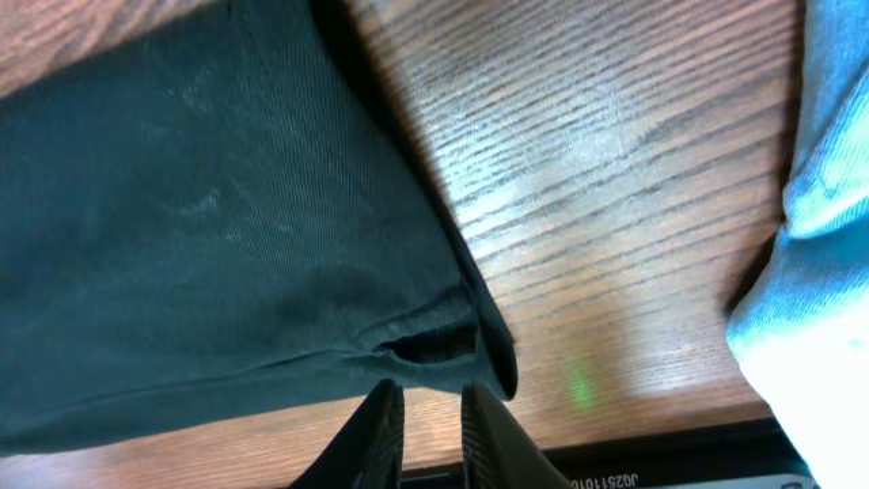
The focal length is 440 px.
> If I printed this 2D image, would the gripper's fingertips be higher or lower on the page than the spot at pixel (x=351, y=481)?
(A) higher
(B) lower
A
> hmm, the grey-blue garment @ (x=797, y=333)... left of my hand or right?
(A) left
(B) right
B
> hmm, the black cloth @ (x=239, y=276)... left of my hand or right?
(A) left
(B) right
A
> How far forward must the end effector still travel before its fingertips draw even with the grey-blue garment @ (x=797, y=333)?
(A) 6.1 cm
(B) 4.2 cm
B
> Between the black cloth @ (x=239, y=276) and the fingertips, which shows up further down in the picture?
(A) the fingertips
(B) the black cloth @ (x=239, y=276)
A
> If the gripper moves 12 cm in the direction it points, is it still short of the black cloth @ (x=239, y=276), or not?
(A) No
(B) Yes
A
